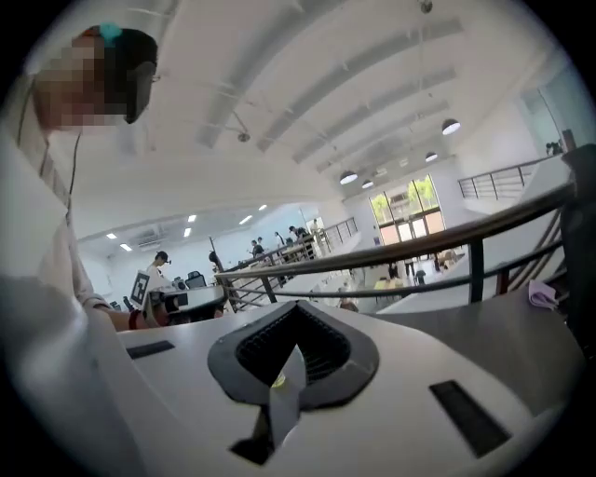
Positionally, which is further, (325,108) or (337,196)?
(337,196)

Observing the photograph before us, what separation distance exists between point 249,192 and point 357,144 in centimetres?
359.1

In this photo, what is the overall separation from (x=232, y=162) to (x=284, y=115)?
155.7 cm

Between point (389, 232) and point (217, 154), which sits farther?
point (389, 232)

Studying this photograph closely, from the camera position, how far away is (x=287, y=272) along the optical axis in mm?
968

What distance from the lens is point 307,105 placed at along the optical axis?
233.8cm

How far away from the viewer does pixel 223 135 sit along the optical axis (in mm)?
2255

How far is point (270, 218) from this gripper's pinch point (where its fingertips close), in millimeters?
5043

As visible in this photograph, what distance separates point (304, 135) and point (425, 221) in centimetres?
515.5

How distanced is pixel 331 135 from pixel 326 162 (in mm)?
1216

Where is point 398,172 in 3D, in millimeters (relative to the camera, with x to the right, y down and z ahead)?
(4009, -2524, 4667)

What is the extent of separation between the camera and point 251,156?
123.00 inches

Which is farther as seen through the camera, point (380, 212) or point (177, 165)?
point (380, 212)

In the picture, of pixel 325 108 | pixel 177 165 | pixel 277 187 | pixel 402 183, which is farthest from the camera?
pixel 402 183

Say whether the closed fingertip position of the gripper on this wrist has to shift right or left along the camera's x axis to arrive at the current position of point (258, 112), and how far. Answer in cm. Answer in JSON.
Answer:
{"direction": "left", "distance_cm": 77.0}

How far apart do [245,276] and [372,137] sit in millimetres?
4886

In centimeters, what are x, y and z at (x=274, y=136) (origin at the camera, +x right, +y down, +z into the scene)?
(-57.3, -241.5, 298.7)

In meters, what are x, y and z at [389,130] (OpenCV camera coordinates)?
(2.720, -3.111, 3.157)

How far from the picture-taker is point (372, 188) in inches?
210.36

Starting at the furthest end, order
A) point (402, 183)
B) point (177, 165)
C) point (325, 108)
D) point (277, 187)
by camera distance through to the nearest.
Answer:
1. point (402, 183)
2. point (277, 187)
3. point (325, 108)
4. point (177, 165)

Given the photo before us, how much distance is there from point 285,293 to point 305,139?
3894mm

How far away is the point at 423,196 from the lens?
4176mm

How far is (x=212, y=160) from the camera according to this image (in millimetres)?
2478

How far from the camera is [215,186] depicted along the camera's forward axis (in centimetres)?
254.4

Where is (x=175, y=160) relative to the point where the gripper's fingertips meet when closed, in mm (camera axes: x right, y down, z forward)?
(-2273, -1455, 1839)

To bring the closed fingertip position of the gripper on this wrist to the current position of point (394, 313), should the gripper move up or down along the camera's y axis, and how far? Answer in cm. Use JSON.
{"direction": "down", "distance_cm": 26.9}

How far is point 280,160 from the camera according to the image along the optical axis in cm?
379.9
